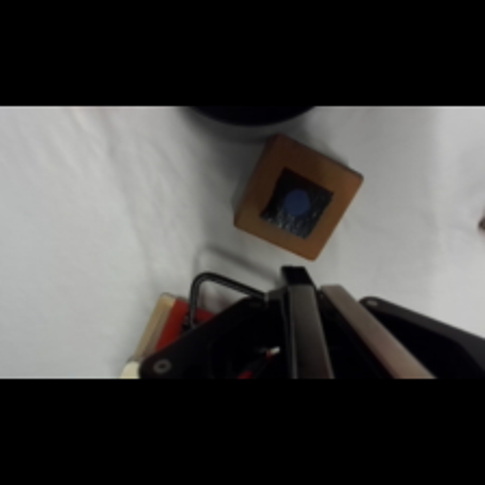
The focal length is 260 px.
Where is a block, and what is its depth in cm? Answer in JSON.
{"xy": [295, 198], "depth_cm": 23.5}
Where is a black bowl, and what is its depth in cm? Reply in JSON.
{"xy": [232, 118], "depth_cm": 20.1}
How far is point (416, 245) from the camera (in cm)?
29.0
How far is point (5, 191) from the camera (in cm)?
26.8
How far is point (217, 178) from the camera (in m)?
0.266
